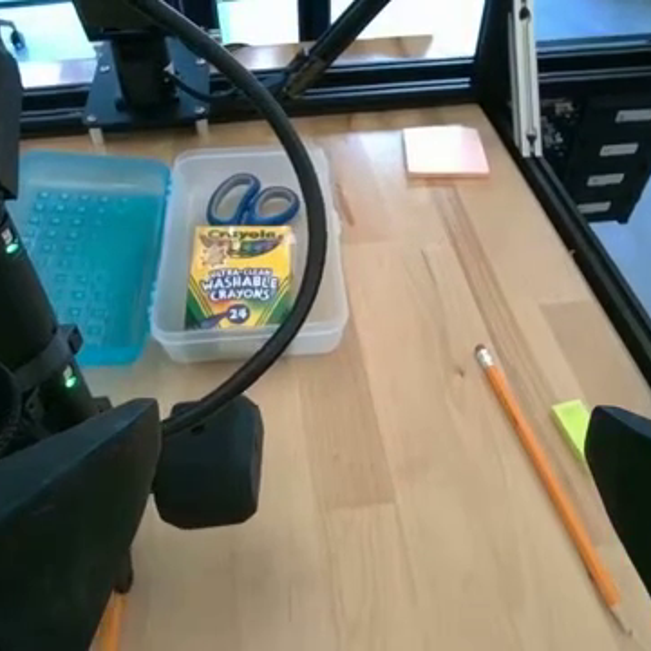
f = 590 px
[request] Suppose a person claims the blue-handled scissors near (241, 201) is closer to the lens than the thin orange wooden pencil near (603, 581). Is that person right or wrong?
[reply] wrong
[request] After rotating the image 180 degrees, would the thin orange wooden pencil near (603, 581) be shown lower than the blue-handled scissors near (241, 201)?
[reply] no
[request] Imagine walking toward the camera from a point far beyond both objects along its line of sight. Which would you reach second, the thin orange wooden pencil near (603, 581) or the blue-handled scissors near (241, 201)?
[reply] the thin orange wooden pencil
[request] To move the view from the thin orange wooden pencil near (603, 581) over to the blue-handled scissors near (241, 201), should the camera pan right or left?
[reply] left
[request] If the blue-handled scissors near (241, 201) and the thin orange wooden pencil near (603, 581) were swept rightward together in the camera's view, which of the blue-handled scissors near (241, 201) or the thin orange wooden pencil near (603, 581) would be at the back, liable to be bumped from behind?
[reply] the blue-handled scissors
